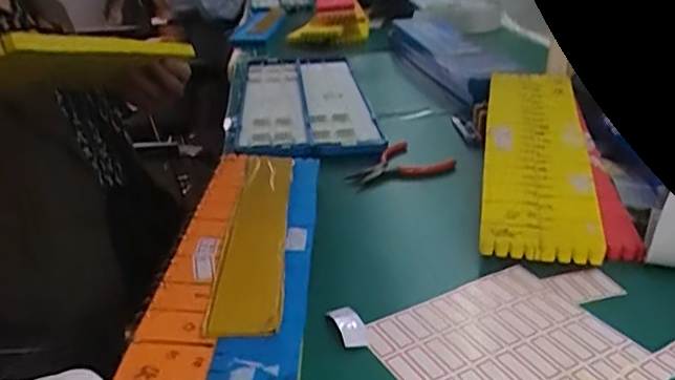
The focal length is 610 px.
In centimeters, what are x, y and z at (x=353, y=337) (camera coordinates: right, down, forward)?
(1.1, 9.7, 40.0)

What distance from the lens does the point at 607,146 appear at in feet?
2.210

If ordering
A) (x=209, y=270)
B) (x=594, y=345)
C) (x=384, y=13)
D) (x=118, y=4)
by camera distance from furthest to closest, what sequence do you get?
1. (x=118, y=4)
2. (x=384, y=13)
3. (x=209, y=270)
4. (x=594, y=345)

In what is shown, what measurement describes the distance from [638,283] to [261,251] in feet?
0.978

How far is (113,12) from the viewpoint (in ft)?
7.510

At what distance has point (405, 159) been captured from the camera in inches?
27.25

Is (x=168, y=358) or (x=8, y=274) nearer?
(x=168, y=358)

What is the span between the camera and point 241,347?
1.175ft

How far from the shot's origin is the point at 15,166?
64.3 centimetres

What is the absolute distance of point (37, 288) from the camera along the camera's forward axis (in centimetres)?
83.5

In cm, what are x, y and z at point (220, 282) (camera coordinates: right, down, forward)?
(-7.9, 6.3, 41.4)

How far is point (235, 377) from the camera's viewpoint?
33.8 centimetres

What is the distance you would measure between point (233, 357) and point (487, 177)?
29.8 cm

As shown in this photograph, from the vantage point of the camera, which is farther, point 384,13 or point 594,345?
point 384,13

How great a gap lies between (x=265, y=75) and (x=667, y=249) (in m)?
0.675

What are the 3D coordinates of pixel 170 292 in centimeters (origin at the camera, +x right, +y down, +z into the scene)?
(-11.2, 6.8, 40.7)

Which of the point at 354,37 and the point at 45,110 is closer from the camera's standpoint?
the point at 45,110

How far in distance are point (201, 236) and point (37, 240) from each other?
0.403m

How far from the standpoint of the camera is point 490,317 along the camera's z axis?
420 millimetres

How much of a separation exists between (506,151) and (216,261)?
309 millimetres

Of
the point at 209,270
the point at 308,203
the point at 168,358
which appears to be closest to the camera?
the point at 168,358

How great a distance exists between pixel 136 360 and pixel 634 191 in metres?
0.480

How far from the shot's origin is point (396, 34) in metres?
1.177
